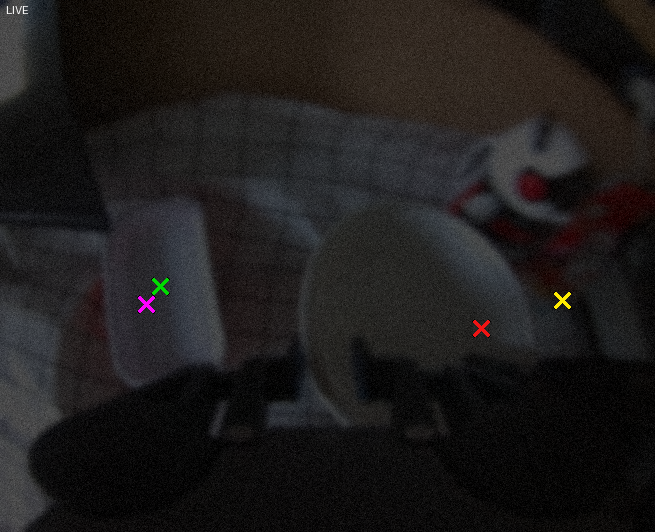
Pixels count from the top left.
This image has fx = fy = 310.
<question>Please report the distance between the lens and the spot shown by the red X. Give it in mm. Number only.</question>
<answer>167</answer>
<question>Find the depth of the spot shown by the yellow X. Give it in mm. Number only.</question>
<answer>301</answer>
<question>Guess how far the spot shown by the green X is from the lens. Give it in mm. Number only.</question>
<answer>281</answer>
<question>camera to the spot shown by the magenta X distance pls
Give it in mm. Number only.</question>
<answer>274</answer>
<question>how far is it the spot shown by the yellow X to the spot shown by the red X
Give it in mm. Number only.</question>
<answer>242</answer>
